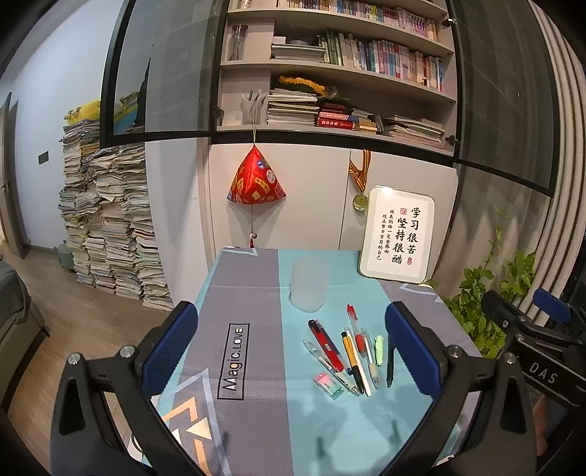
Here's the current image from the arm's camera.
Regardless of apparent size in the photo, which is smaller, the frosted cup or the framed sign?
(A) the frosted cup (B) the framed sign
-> (A)
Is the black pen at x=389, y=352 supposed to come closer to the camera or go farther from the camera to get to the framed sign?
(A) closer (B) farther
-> (B)
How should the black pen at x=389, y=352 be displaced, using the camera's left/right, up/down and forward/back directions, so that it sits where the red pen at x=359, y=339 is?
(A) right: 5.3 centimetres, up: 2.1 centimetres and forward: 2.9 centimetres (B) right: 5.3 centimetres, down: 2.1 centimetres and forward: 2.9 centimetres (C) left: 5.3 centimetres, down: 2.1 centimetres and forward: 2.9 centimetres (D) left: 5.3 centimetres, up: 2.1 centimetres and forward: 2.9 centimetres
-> (D)
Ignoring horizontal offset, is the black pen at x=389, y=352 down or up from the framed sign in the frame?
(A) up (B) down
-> (B)
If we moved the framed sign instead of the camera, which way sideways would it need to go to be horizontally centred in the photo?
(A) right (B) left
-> (B)
